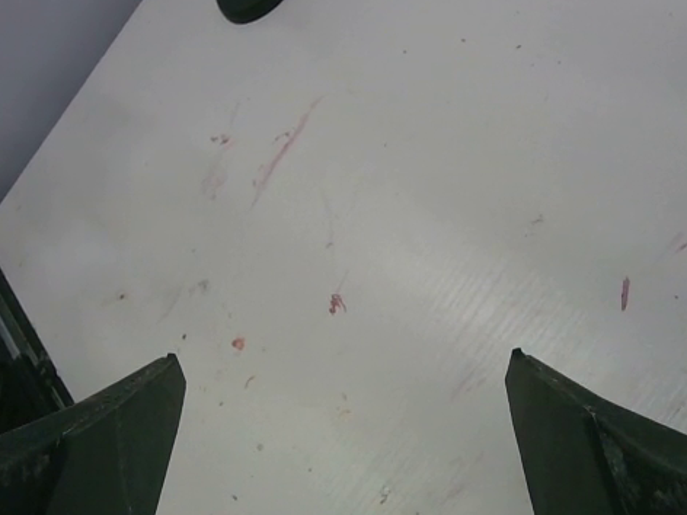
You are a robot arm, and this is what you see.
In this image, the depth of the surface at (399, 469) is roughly 35 cm.
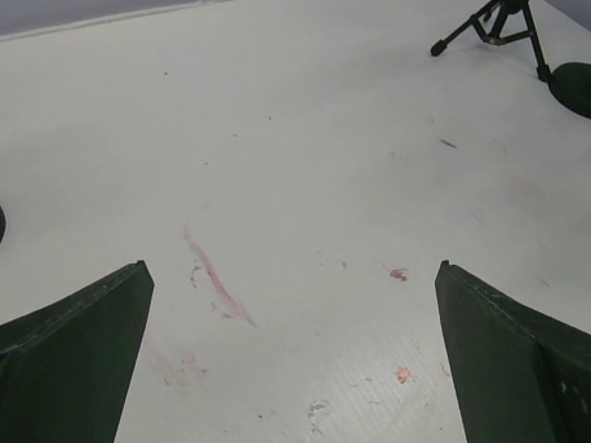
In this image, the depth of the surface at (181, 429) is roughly 35 cm.
